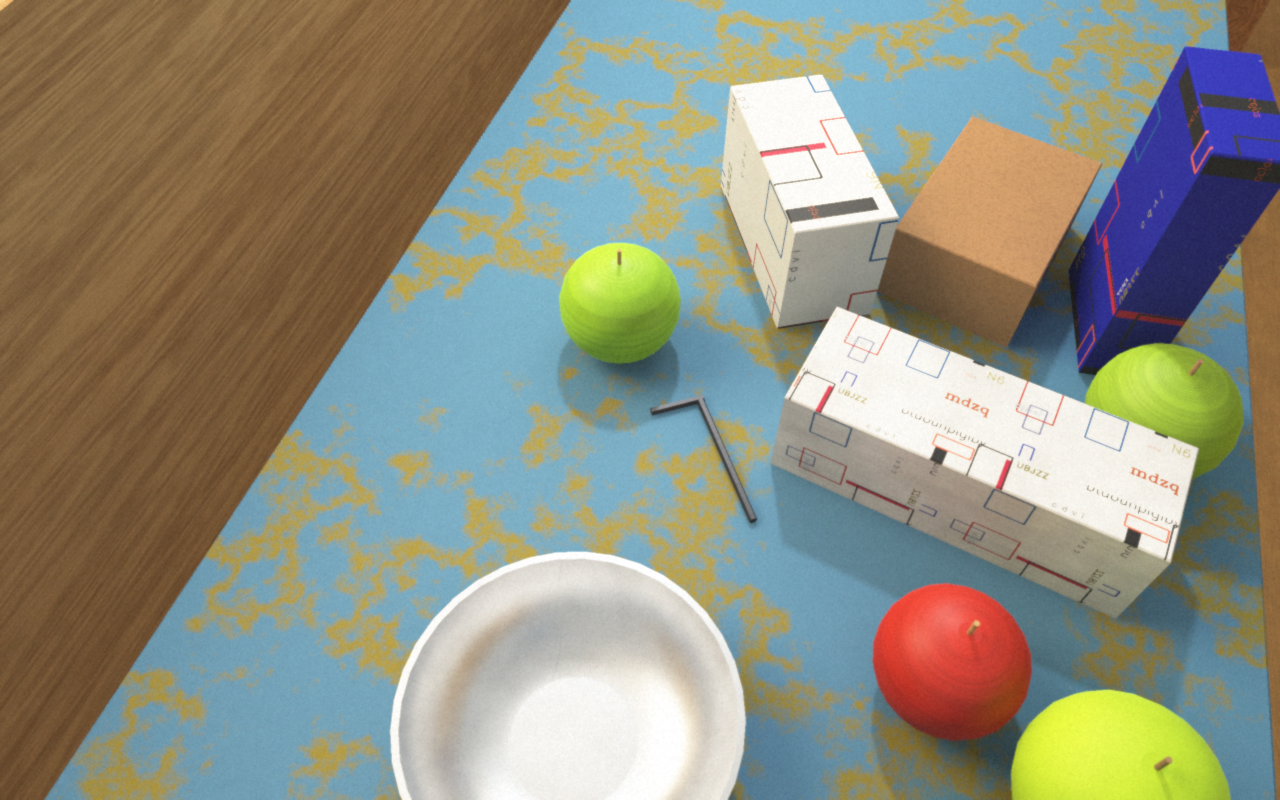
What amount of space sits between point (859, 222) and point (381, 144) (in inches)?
19.57

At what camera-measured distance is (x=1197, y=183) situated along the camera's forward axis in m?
0.457

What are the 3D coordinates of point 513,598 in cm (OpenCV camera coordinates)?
(-6.0, 9.4, 45.8)

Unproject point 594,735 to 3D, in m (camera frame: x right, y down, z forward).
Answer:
(-0.021, 0.154, 0.443)

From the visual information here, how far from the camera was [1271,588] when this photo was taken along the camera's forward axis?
4.642ft

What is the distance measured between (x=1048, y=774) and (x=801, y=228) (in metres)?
0.293

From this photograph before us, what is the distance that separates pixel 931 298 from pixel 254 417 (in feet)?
1.734

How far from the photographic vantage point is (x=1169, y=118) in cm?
49.8

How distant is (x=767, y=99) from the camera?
597 mm

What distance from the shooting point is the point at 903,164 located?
2.252 ft

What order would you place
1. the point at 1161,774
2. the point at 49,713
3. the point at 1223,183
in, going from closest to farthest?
the point at 1161,774 → the point at 1223,183 → the point at 49,713

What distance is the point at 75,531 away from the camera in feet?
2.014

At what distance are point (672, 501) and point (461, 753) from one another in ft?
0.551

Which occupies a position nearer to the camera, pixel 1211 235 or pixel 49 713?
pixel 1211 235

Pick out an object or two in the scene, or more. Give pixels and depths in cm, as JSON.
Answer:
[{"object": "box", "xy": [805, 200], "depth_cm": 54.3}]

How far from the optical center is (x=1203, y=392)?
482mm

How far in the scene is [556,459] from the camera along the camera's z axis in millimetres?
537

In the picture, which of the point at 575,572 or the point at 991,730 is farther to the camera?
the point at 575,572
